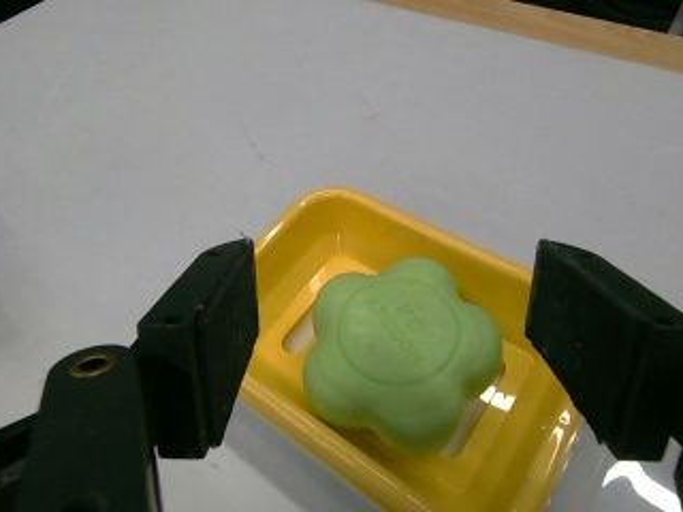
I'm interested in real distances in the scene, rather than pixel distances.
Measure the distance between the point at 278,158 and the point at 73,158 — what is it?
0.133 meters

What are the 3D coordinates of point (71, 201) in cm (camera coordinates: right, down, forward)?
(-15.5, -3.1, 26.9)

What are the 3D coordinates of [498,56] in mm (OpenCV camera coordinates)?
(106, -134, 308)

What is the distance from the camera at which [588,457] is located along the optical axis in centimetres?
15.7

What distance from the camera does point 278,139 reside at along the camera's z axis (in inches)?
11.07

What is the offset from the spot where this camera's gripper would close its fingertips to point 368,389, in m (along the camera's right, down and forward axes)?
(-0.004, 0.033, 0.025)

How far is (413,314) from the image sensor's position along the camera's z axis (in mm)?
149

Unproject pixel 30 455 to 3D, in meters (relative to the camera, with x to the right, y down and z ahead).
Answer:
(-0.035, 0.022, 0.053)

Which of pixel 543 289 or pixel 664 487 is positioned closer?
pixel 543 289

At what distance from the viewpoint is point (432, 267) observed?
0.161 m

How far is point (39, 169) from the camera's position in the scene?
11.45 inches

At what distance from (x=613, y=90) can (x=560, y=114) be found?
0.041 metres

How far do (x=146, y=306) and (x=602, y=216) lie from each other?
0.221 metres

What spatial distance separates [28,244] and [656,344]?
0.936ft

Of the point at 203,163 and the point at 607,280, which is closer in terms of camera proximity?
the point at 607,280

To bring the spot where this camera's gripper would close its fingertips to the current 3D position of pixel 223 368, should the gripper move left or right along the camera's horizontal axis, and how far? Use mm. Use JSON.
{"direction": "left", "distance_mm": 32}

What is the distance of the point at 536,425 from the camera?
14.5 centimetres

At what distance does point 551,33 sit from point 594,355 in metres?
0.316

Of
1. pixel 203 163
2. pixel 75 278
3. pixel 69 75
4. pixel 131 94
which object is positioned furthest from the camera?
pixel 69 75

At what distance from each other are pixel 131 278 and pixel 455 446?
16.9cm

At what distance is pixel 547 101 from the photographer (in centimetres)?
27.5

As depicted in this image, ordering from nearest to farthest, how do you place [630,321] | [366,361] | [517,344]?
[630,321], [366,361], [517,344]

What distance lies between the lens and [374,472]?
0.431 feet

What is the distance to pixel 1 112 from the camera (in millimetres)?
336

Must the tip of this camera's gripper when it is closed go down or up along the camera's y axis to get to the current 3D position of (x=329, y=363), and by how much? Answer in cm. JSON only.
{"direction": "down", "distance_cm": 2.7}

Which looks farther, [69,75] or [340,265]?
[69,75]

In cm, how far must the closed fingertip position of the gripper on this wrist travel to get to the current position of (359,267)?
9.4
